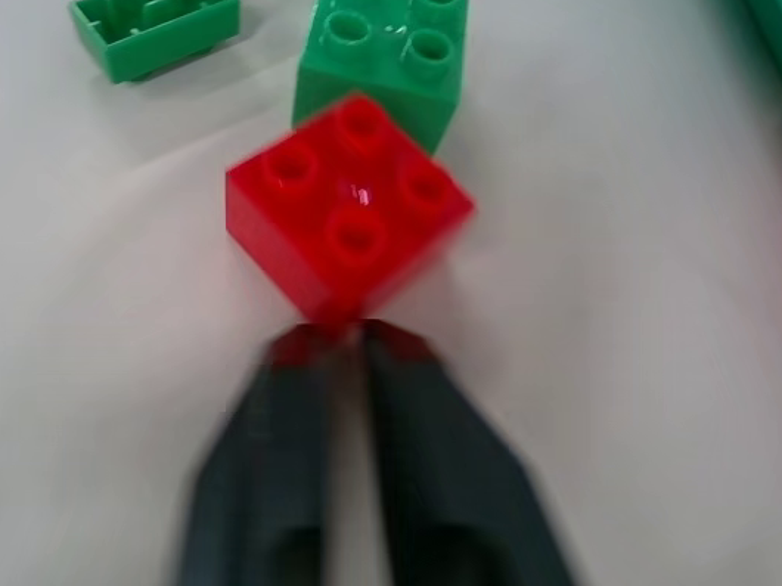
Does the red block at x=350, y=205 have a width larger than 3 inches?
No.
What distance is the red block at x=350, y=205 from the camera at?
3.6 inches.
